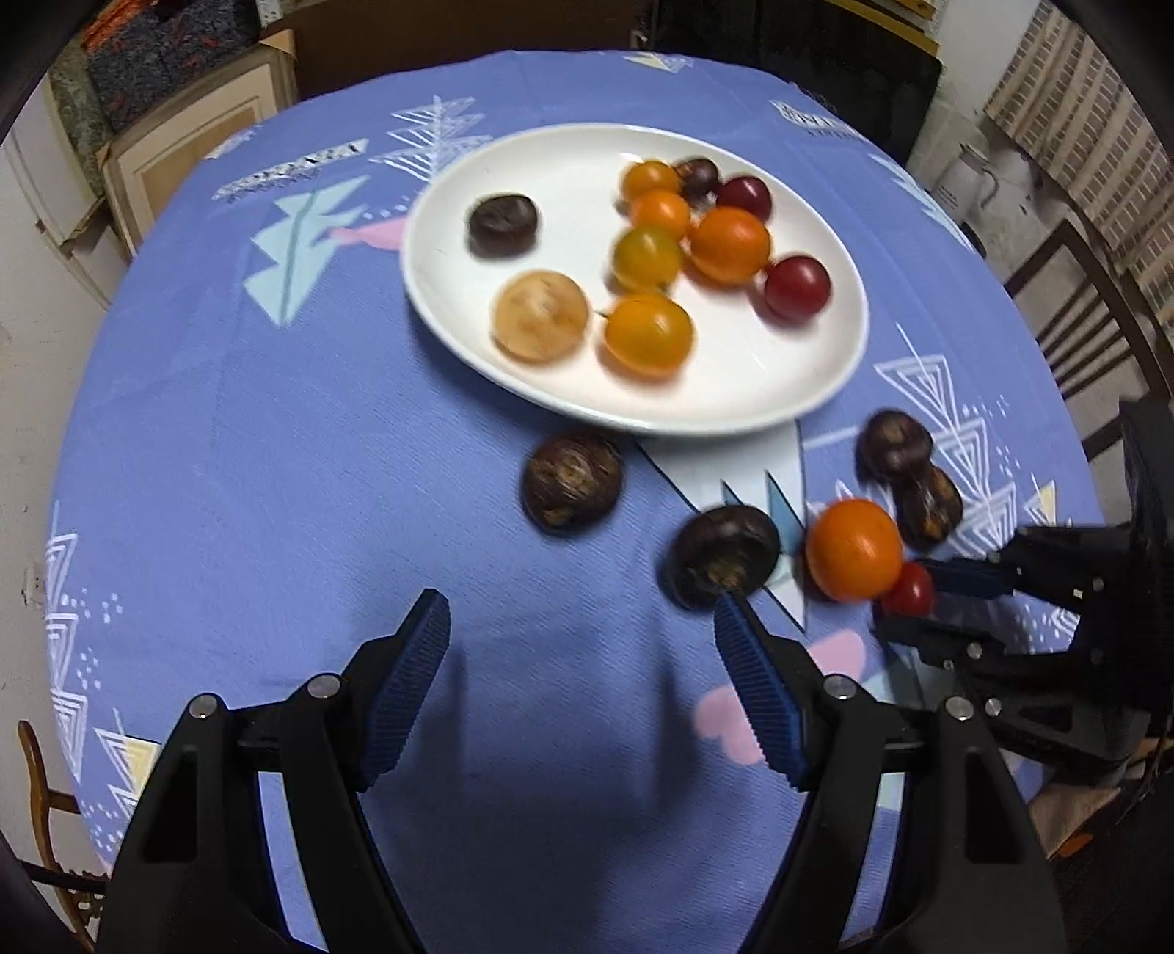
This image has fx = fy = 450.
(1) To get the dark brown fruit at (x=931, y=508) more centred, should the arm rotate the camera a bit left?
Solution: no
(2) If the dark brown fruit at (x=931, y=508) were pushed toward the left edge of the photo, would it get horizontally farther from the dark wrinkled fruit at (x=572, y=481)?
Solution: no
